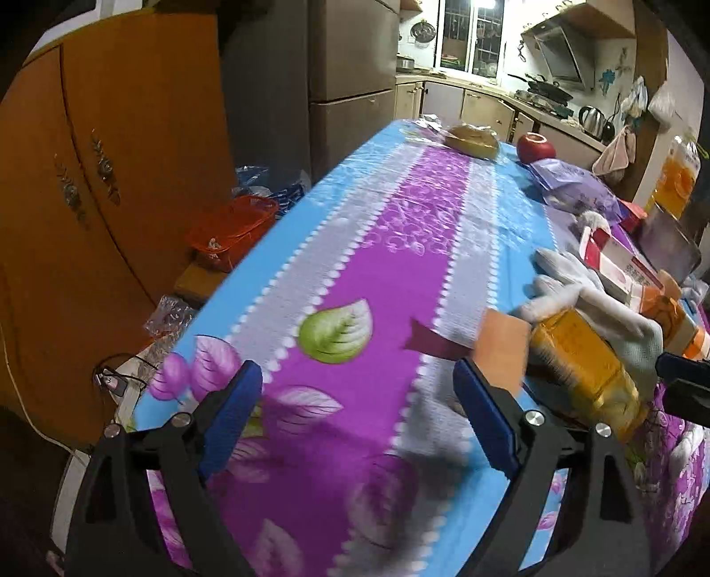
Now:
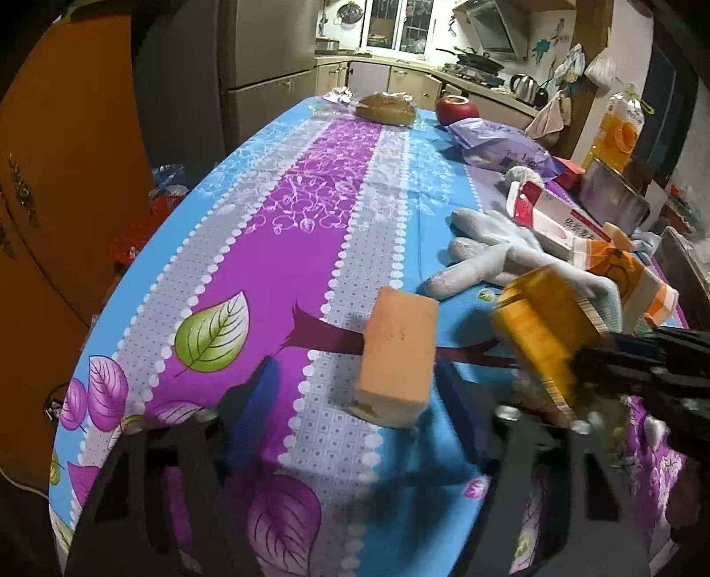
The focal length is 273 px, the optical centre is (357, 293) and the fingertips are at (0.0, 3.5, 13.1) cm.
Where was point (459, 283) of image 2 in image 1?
[542, 313]
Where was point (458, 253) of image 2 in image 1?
[541, 288]
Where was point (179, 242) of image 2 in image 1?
[296, 245]
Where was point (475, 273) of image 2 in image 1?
[555, 306]
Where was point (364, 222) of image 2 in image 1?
[465, 251]
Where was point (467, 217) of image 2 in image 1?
[548, 257]
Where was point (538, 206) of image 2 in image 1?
[605, 251]
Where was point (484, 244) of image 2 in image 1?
[561, 283]
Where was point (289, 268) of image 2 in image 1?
[405, 284]
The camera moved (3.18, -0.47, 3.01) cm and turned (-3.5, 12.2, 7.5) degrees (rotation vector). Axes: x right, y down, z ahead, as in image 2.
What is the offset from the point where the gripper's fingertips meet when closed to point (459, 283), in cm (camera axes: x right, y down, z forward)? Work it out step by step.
Same point in image 1: (542, 313)
Lens distortion: too large to triangulate
Depth ≈ 14.4 cm
Right of the camera ≈ 5.6 cm
Down from the camera ≈ -0.5 cm
Offset = (right, down, depth) - fingertips = (5.6, -0.5, 14.4) - (0.0, 3.5, 13.1) = (5.6, -4.0, 1.3) cm
If I closed now, would that point be between the fingertips? no
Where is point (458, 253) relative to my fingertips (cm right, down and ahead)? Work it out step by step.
Same point in image 1: (541, 288)
Lens distortion: too large to triangulate
Depth ≈ 16.5 cm
Right of the camera ≈ 6.4 cm
Down from the camera ≈ -2.6 cm
Offset = (right, down, depth) - fingertips = (6.4, -2.6, 16.5) - (0.0, 3.5, 13.1) = (6.4, -6.1, 3.4) cm
If I closed now, would that point be between the fingertips? no
